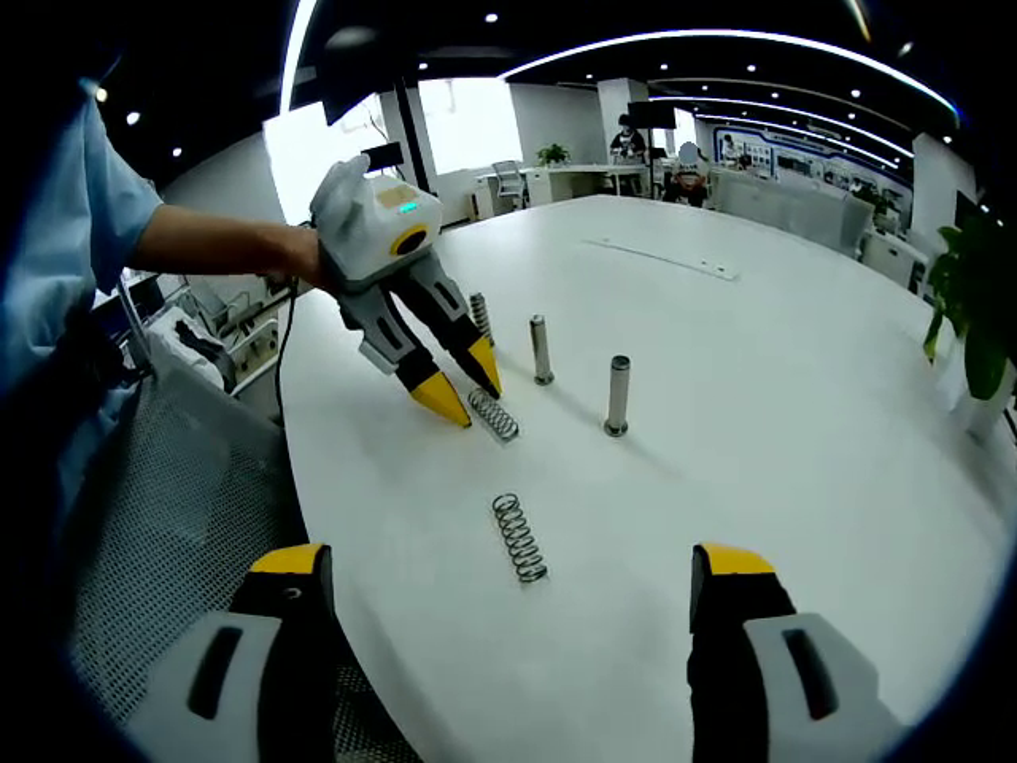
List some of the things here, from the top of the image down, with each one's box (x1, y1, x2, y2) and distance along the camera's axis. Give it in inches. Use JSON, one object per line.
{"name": "black monitor", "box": [364, 141, 404, 172], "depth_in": 122.3}
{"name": "green potted plant", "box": [537, 143, 569, 167], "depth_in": 136.0}
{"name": "office chair", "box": [493, 161, 529, 208], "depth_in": 144.9}
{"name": "metal spring", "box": [469, 292, 494, 347], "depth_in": 12.0}
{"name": "metal pin", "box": [529, 315, 555, 386], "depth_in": 10.7}
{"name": "metal pin", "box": [604, 356, 631, 437], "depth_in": 8.6}
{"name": "metal spring", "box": [467, 388, 520, 442], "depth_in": 9.4}
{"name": "metal spring", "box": [491, 493, 548, 583], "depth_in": 6.2}

